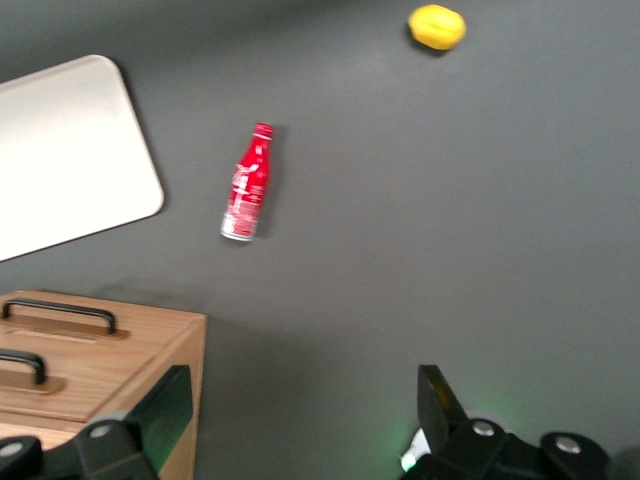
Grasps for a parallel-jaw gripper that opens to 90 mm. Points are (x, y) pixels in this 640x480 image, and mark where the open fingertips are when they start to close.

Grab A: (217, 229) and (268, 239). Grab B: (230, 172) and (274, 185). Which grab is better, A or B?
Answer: B

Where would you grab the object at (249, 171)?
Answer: [[230, 176], [273, 188]]

